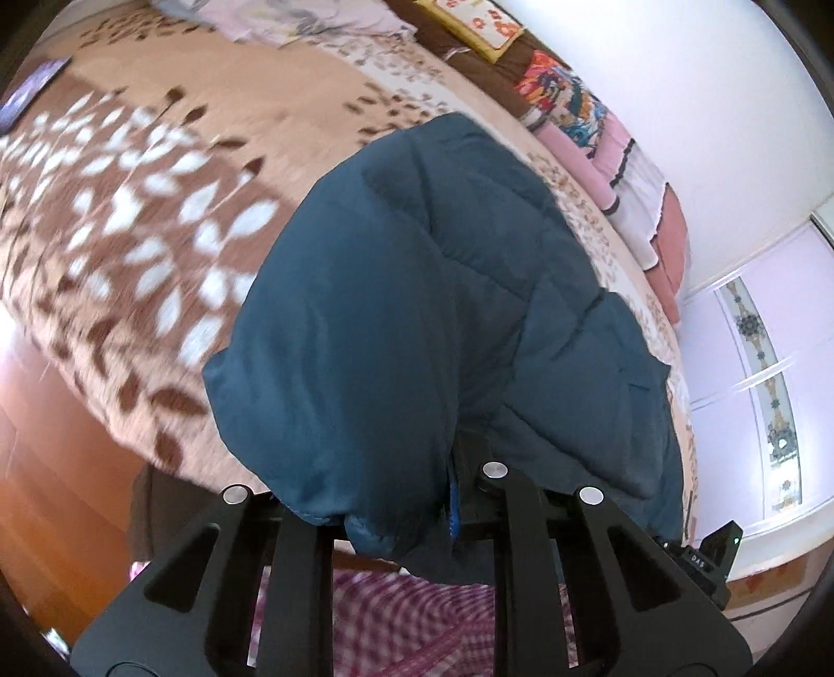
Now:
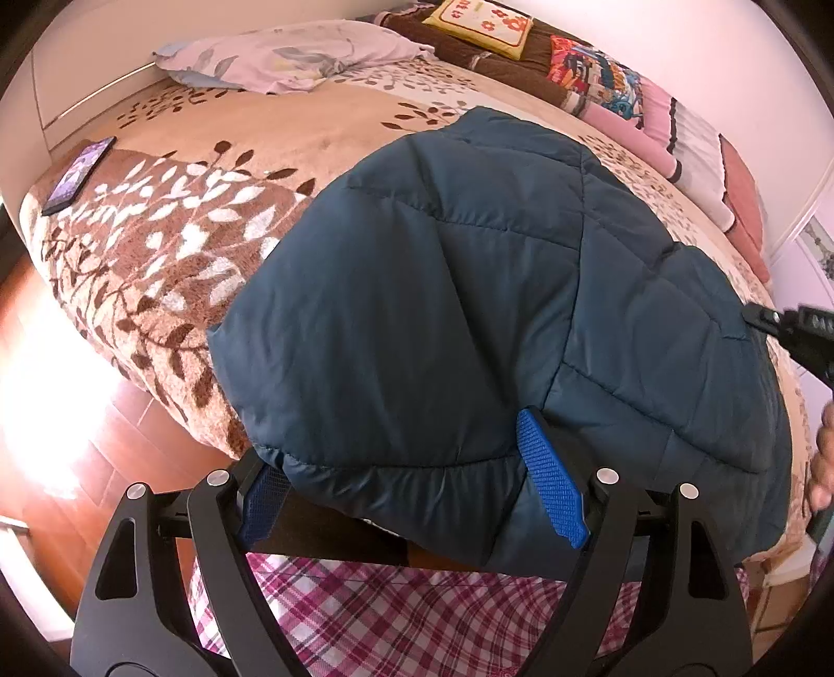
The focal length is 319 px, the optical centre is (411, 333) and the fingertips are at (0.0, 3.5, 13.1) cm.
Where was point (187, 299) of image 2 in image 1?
[112, 286]
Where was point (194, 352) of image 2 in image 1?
[119, 352]
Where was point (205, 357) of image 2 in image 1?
[130, 360]
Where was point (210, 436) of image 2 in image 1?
[135, 442]
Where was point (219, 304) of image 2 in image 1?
[145, 299]
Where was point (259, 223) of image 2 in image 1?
[198, 202]
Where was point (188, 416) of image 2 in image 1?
[111, 417]
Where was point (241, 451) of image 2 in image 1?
[169, 463]
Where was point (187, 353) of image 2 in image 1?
[112, 351]
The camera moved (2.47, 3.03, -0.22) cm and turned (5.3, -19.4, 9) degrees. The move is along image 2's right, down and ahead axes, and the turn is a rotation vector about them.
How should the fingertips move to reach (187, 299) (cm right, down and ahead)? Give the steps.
Same point in image 1: (112, 286)
Lens distortion: too large to triangulate
Depth by eye ~ 16.4 cm
Right of the camera ~ -14.1 cm
Down from the camera ~ -2.1 cm
From the fingertips = (right, down, depth) - fingertips = (-14.1, -2.1, 16.4) - (0.0, 3.5, 13.1) = (-14.1, -5.6, 3.3) cm
Would closing now pinch that exact spot? no
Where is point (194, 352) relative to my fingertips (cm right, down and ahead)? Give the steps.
Same point in image 1: (119, 352)
Lens distortion: too large to triangulate
Depth by eye ~ 15.2 cm
Right of the camera ~ -12.5 cm
Down from the camera ~ 1.1 cm
From the fingertips = (right, down, depth) - fingertips = (-12.5, 1.1, 15.2) - (0.0, 3.5, 13.1) = (-12.5, -2.4, 2.1) cm
Would closing now pinch that exact spot? no
